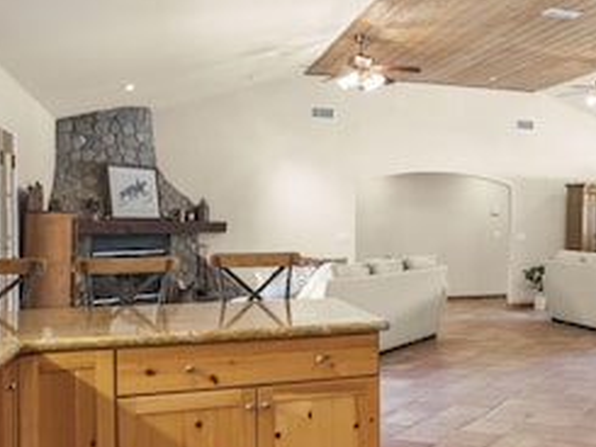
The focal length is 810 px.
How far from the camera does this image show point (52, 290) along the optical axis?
7979 millimetres

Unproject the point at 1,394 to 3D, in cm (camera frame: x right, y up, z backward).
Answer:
(-85, -51, -271)

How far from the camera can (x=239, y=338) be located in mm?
2915

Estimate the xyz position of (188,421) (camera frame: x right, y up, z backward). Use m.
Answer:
(-0.34, -0.67, -2.90)

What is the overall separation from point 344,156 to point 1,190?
5.16m

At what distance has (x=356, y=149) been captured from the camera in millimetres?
11200

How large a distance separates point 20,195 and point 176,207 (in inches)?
111

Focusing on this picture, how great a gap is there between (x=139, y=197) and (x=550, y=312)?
200 inches

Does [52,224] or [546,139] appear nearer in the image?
[52,224]

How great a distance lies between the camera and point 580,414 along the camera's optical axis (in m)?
5.03

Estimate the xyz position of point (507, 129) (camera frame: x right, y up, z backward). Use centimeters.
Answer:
(310, 139, -1172)

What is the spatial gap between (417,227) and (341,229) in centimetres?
231

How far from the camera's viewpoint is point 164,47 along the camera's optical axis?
277 inches

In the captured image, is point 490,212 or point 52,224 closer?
point 52,224

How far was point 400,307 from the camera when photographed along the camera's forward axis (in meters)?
7.59

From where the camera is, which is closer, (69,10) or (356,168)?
(69,10)

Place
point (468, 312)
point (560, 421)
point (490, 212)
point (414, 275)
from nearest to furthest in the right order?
1. point (560, 421)
2. point (414, 275)
3. point (468, 312)
4. point (490, 212)

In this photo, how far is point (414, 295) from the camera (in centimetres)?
778

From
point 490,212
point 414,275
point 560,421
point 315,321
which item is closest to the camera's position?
point 315,321

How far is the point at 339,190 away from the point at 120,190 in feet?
9.07

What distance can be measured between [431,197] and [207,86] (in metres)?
4.67

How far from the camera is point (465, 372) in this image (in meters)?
6.55

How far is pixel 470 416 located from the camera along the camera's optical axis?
5.12m
